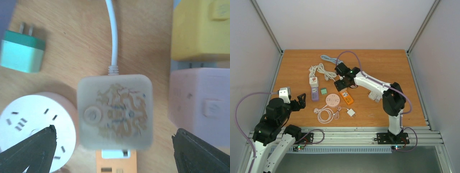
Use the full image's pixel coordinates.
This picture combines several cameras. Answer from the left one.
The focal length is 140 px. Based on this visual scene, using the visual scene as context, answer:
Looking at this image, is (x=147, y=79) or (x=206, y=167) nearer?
(x=206, y=167)

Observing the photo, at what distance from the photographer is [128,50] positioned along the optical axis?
0.617 ft

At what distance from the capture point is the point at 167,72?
18.7 centimetres

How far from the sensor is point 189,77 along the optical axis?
0.370 ft

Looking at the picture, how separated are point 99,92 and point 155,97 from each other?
0.361 ft

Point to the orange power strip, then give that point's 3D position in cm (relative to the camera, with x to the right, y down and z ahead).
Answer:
[115,164], at (0.2, 9.3, 16.7)

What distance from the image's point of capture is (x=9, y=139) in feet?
0.568

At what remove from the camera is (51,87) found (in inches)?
7.70

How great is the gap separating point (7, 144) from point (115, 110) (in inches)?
6.34

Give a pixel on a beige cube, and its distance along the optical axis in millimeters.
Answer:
[115, 112], 102 millimeters

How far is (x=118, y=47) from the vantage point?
0.616 ft

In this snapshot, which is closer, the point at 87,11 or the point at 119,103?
the point at 119,103

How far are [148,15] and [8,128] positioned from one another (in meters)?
0.227

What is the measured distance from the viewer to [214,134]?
104mm

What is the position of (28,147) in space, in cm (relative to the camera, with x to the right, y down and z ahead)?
(-4.2, 3.0, 6.8)

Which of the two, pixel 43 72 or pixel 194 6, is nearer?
pixel 194 6

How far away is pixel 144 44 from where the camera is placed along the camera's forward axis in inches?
7.34

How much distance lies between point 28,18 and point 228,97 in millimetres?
241

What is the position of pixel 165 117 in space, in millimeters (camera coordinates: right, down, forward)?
(70, 43, 191)
